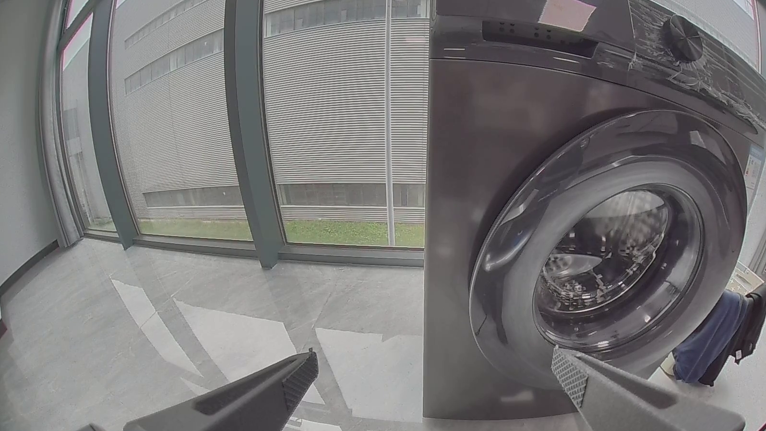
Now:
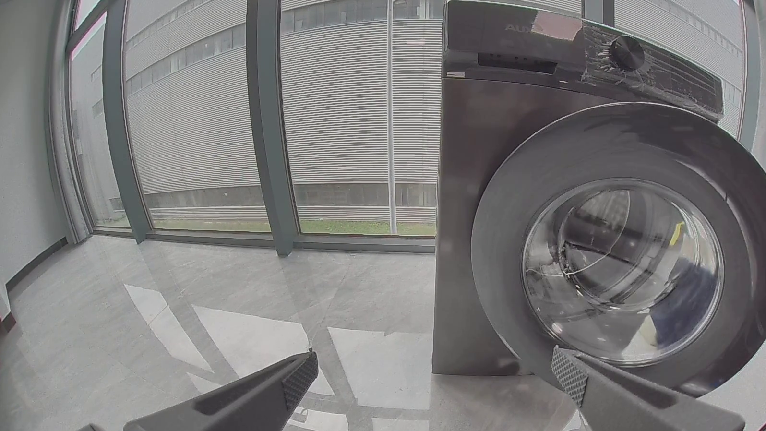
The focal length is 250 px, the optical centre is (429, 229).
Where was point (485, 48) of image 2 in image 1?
[493, 14]
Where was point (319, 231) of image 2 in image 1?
[308, 239]
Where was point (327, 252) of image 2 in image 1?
[314, 264]
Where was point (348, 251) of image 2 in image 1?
[337, 263]
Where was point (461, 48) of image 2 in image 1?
[459, 13]
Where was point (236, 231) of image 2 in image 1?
[221, 239]
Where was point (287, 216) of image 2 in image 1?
[271, 225]
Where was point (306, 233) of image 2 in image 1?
[292, 243]
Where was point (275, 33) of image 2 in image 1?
[257, 29]
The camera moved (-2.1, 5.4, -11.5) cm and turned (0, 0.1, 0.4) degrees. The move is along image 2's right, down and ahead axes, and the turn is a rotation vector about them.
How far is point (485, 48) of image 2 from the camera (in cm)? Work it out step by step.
In image 1: (493, 14)
Lens distortion: too large to triangulate
Estimated depth ≈ 30.0 cm
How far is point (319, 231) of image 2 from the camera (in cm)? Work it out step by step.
In image 1: (308, 239)
Lens distortion: too large to triangulate
Estimated depth ≈ 130.7 cm
